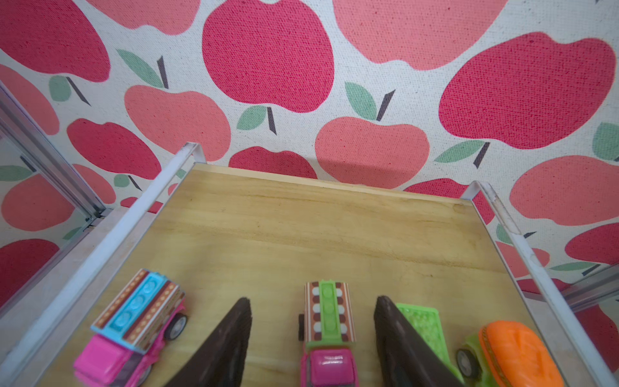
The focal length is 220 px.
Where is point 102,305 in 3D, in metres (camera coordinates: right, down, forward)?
(-0.131, 0.071, 0.135)

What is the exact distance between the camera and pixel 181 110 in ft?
1.209

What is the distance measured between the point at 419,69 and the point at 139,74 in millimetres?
416

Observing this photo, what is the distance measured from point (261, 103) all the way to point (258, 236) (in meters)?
0.232

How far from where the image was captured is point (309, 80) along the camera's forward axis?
0.310m

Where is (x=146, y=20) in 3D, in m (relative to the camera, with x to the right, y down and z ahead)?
(-0.222, -0.205, 0.289)

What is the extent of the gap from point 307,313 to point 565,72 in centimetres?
38.6

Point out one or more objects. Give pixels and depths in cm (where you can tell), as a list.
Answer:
- pink-and-green car (328, 334): 10.5 cm
- orange-topped car (516, 355): 10.3 cm
- green car (421, 324)
- blue striped roof (137, 321): 10.3 cm

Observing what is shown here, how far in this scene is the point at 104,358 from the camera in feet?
0.314

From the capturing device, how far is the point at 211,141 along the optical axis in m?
0.403

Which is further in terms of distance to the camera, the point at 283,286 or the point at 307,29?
the point at 307,29

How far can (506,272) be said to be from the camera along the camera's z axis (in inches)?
6.74

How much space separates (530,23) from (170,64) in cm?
45.9

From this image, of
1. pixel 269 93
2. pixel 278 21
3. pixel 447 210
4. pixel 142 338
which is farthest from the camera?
pixel 269 93

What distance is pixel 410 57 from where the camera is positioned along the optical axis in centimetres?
27.4

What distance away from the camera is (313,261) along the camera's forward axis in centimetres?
16.5

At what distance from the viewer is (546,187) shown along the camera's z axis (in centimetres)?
35.6

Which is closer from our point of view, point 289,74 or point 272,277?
point 272,277
